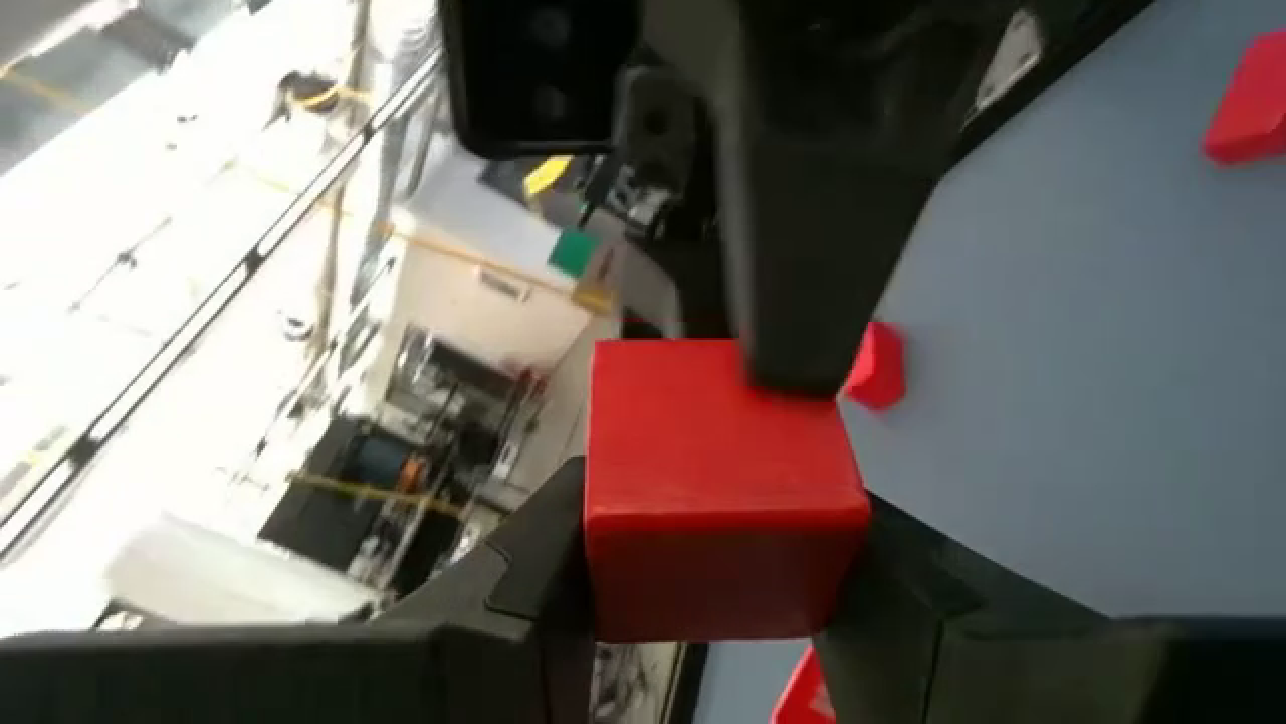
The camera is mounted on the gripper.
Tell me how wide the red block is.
roughly 0.031m

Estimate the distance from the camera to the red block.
I'd say 0.073m.

